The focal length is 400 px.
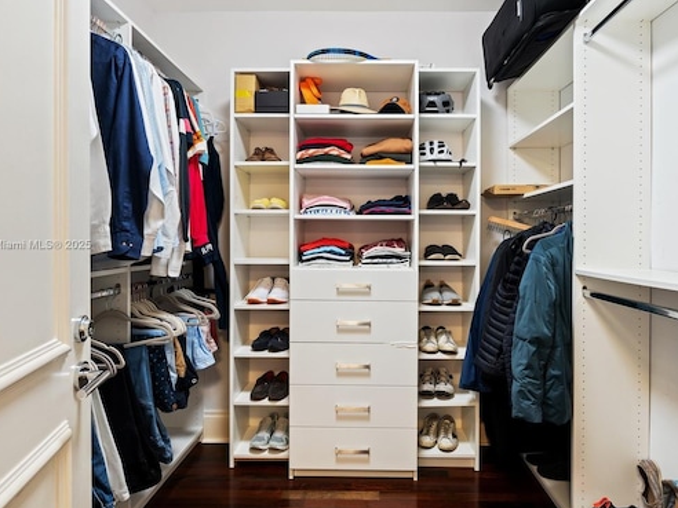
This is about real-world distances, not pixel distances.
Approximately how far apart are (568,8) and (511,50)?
29 cm

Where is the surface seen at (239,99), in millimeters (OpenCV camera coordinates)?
(-494, -772, 2015)

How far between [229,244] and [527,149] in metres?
1.72

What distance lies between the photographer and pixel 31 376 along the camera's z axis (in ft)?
2.25

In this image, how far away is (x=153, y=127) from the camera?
1.45 m

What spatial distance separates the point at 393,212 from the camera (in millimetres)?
1972

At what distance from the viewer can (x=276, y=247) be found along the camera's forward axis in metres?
2.31

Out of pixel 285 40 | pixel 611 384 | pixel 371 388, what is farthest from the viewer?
pixel 285 40

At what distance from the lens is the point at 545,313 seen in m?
1.40

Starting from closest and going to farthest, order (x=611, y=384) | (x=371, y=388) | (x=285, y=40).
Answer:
(x=611, y=384) < (x=371, y=388) < (x=285, y=40)

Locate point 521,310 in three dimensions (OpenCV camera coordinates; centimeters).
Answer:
(66, 20, 143)

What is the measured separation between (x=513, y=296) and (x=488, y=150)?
102cm

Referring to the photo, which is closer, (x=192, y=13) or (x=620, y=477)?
(x=620, y=477)

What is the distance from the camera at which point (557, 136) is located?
1912mm

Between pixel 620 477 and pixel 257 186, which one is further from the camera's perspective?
pixel 257 186

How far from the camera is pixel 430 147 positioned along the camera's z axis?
6.62 ft

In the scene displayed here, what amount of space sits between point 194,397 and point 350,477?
0.96m

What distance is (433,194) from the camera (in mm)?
2159

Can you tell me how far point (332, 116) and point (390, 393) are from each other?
4.42ft

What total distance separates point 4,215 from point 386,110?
1649 millimetres

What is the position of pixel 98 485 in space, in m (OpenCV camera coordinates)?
(-0.74, 0.72, 1.30)

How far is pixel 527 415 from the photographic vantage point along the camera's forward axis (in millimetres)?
1395

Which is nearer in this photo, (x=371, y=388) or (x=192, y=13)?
(x=371, y=388)
